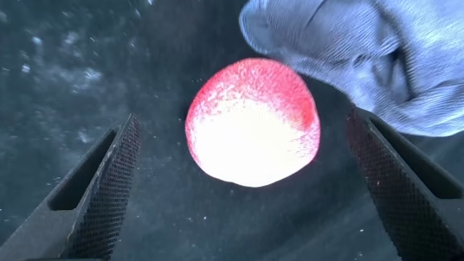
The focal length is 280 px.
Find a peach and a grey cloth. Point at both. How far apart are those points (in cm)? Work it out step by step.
Peach: pixel (253, 123), depth ≈ 12.2 cm
Grey cloth: pixel (389, 44), depth ≈ 13.0 cm
Offset across the image ≈ 7.5 cm
Depth offset = 13.0 - 12.2 = 0.8 cm
Straight-line distance = √(offset across the image² + depth offset²) = √(7.5² + 0.8²) = 7.5 cm
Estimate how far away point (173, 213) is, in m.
0.19
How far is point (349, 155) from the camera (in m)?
0.21
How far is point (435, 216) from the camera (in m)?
0.07
